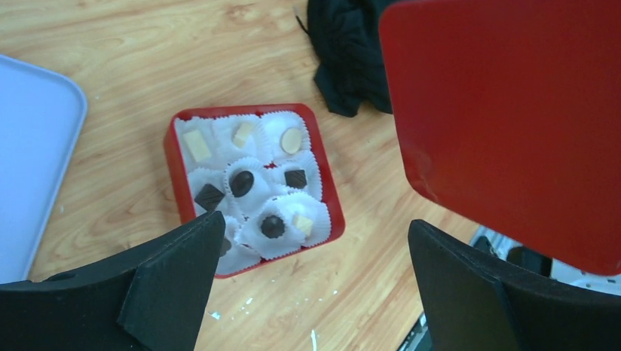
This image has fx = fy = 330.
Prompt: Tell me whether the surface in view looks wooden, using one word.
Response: Yes

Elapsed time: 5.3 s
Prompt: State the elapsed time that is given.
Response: The elapsed time is 5.3 s.

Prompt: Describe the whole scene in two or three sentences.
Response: Two dark gripper fingers reach in over a wooden surface, where an open red box holds dark and pale pieces on white paper liners. A flat red panel fills the upper right, with a dark cloth-like item beside it. Part of a pale blue-white object with a rounded corner shows at the left edge.

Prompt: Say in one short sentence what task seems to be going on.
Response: A gripper seems to be opening or closing a box of chocolates, with its red lid held off to the side.

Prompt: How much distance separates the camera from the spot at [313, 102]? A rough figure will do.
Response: 516 millimetres

